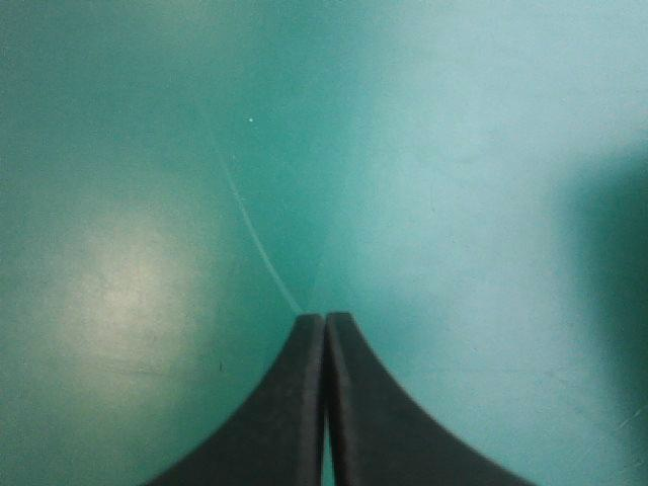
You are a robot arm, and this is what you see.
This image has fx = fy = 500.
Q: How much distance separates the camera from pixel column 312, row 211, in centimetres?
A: Roughly 19.8 cm.
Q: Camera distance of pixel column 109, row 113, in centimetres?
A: Estimated at 20.2 cm.
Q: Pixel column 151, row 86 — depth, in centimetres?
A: The camera is 20.2 cm from pixel column 151, row 86.
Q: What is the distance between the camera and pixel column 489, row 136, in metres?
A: I'd estimate 0.199 m.
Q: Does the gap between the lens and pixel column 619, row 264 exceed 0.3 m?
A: no
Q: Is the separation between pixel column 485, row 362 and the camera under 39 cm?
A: yes
